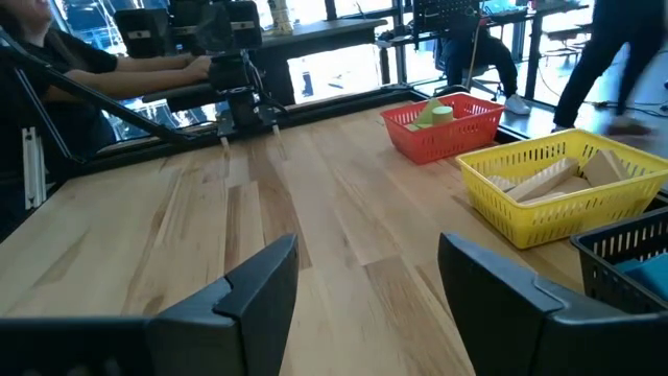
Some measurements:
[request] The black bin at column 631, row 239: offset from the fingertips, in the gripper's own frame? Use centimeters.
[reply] Right: 20.4 cm; down: 6.5 cm; forward: 12.0 cm.
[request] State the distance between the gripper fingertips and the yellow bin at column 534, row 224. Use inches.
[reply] 9.5 in.
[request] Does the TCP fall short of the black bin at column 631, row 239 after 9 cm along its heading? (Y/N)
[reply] Y.
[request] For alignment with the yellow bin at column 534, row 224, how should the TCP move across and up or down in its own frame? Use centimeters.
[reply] Right: 15.9 cm; down: 7.4 cm.
